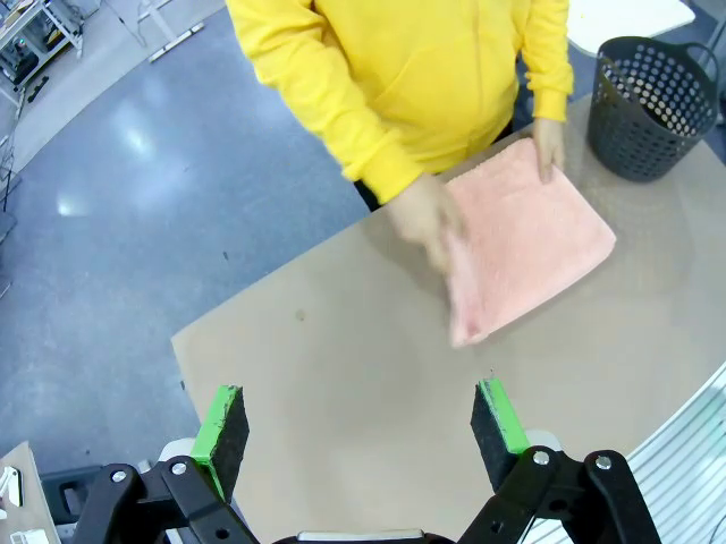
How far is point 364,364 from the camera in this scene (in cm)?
65.9

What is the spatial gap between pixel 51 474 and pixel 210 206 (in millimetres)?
1608

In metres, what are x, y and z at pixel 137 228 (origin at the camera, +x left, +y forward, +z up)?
(1.199, 1.971, 0.268)

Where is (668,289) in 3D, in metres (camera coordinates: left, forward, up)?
(-0.545, 0.589, -0.020)

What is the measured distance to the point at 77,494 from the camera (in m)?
1.45

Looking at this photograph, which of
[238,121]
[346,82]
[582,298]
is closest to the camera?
[346,82]

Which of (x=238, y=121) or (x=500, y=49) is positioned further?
(x=238, y=121)

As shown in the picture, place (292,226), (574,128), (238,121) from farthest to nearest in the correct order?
(238,121)
(292,226)
(574,128)

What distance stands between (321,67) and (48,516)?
1.39 meters

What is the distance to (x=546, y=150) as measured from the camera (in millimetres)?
631

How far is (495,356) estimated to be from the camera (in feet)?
2.04

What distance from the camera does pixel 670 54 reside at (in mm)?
528

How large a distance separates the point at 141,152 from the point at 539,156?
2303 mm

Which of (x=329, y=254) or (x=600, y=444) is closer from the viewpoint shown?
(x=600, y=444)

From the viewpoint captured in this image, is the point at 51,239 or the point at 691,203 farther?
the point at 51,239

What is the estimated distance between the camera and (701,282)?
1.886 ft

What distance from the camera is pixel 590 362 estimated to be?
58.6cm

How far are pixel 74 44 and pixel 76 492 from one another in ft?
12.51

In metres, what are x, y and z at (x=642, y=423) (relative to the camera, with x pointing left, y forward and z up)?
(-0.458, 0.533, -0.237)

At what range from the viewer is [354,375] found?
656 mm

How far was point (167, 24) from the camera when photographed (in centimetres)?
255.4

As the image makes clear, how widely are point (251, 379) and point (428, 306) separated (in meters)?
0.33

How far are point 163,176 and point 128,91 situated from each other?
1.08m
